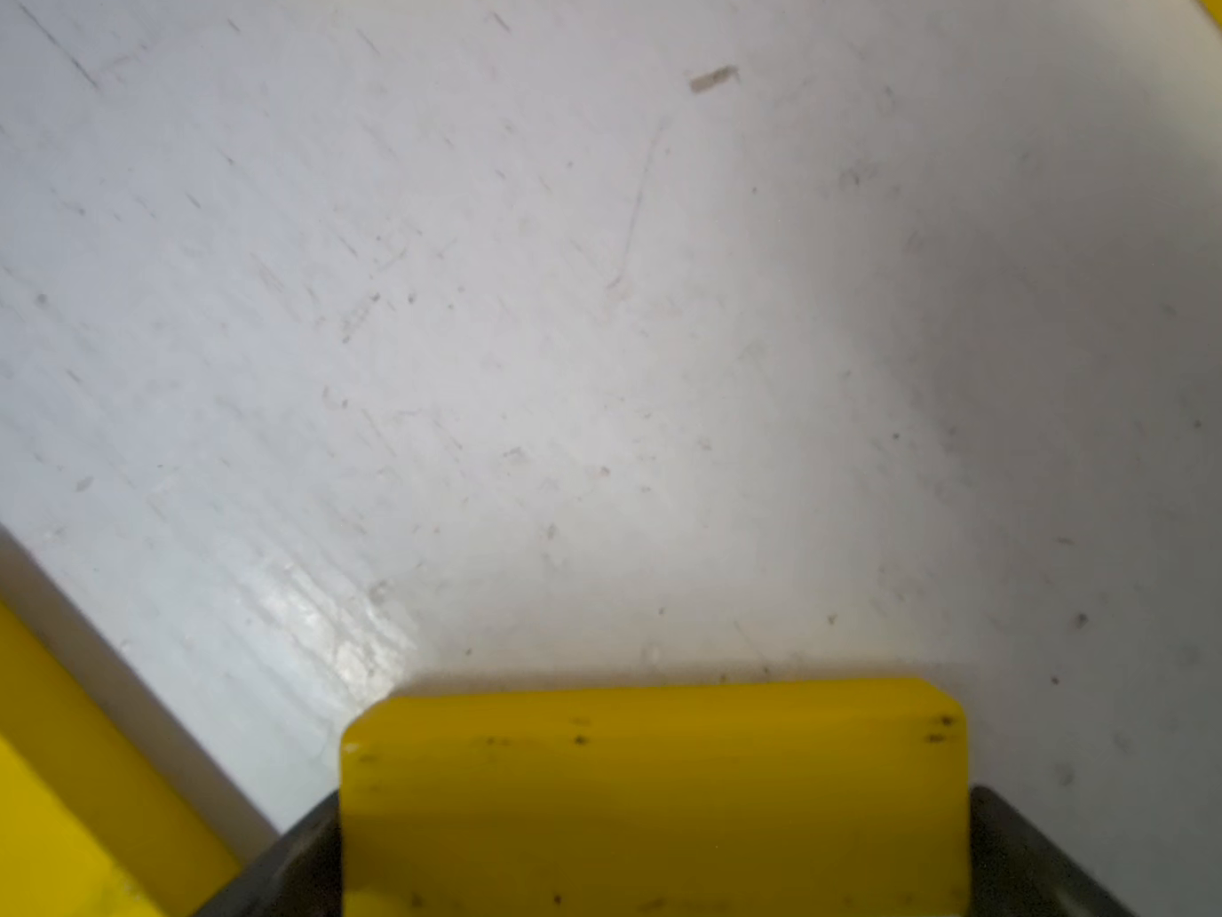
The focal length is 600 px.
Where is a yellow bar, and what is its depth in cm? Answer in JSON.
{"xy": [682, 806], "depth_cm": 8.6}
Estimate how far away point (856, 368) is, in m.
0.101
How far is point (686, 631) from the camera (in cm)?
10.0
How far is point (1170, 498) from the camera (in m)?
0.103
